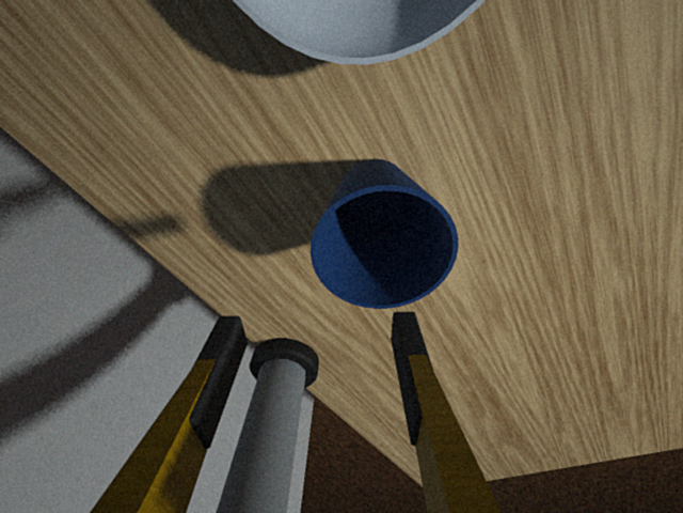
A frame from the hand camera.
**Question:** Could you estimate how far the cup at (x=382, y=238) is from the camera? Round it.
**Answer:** 24 centimeters

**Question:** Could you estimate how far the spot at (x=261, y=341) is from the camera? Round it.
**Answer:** 37 centimeters

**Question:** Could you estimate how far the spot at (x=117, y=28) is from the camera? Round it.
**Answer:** 19 centimeters

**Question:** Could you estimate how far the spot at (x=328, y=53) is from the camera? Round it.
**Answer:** 15 centimeters

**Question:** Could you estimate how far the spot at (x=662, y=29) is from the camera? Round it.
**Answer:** 18 centimeters

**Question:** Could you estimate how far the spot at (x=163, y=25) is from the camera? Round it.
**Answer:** 19 centimeters

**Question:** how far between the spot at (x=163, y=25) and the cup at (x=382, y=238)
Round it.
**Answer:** 21 centimeters

